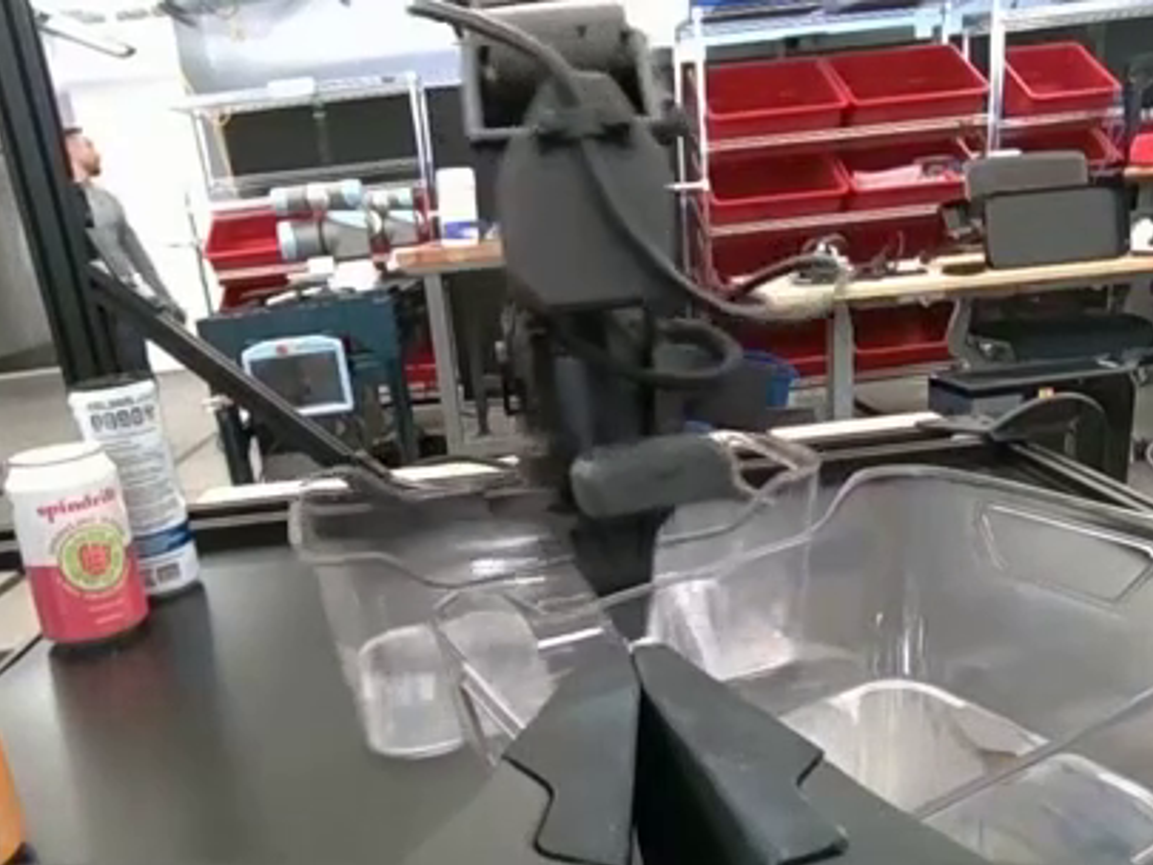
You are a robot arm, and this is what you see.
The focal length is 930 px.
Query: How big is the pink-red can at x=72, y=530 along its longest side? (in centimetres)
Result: approx. 12.9 cm
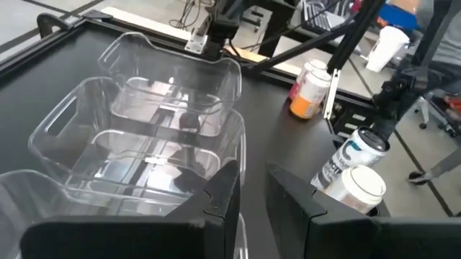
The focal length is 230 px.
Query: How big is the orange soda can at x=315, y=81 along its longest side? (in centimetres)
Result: approx. 13.1 cm
